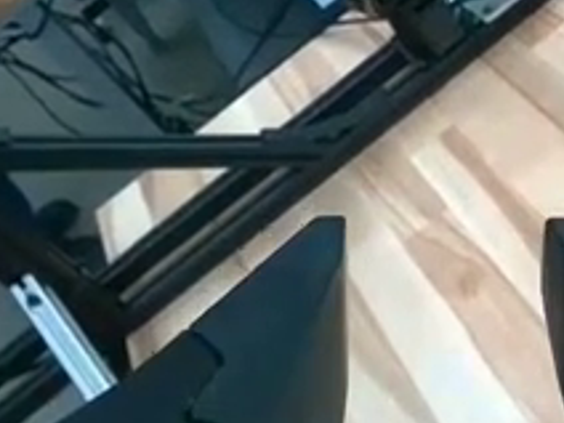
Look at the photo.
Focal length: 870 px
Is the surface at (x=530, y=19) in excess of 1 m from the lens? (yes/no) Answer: No
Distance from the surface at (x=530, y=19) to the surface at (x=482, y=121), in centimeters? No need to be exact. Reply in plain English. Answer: Straight-line distance, the surface at (x=482, y=121) to the surface at (x=530, y=19): 11 cm.
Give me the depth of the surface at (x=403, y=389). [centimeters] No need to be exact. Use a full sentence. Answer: The depth of the surface at (x=403, y=389) is 56 cm.
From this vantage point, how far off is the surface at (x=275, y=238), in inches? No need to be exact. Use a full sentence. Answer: The surface at (x=275, y=238) appears at a camera distance of 28 in.
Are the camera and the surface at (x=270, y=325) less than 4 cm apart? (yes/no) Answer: No
